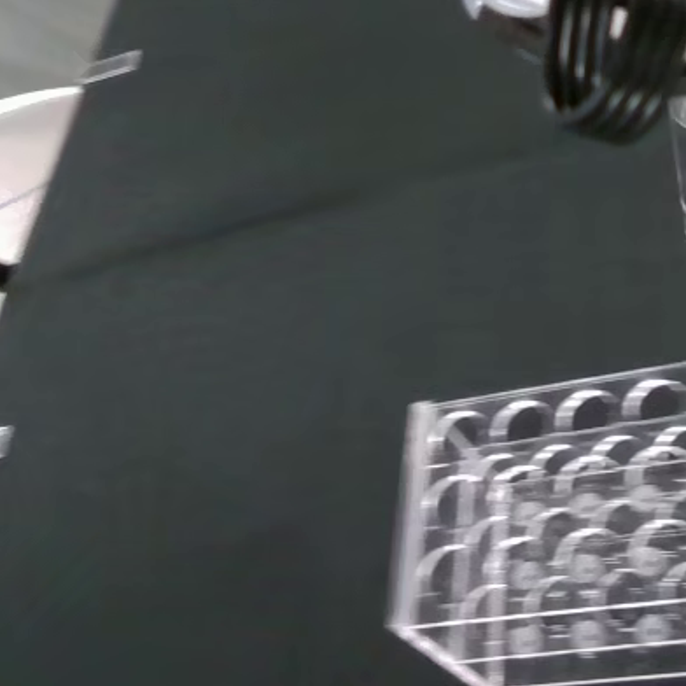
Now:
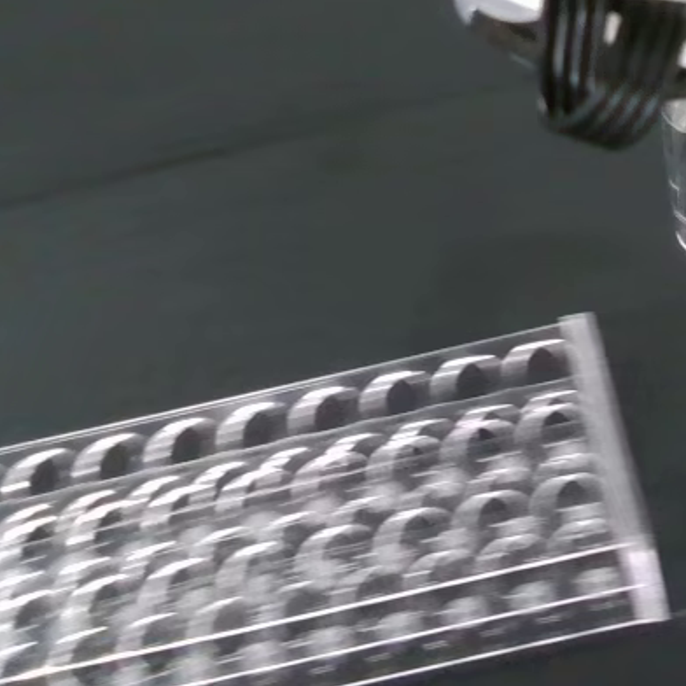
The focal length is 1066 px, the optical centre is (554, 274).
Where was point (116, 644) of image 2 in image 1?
[605, 594]
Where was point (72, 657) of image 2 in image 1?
[563, 602]
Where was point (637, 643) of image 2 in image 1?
out of view
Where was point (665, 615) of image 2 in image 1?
out of view
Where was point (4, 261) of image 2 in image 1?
[466, 220]
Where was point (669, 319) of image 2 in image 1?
out of view
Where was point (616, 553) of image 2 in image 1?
out of view
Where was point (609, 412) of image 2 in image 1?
out of view
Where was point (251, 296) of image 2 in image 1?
out of view
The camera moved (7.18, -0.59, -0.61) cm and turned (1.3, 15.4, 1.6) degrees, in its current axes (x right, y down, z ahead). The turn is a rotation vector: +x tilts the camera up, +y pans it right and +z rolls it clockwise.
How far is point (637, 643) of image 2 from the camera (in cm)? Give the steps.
In image 1: out of view, so can't triangulate
Estimated depth ≈ 35.7 cm
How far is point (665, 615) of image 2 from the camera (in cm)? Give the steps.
In image 1: out of view, so can't triangulate
Estimated depth ≈ 36.2 cm
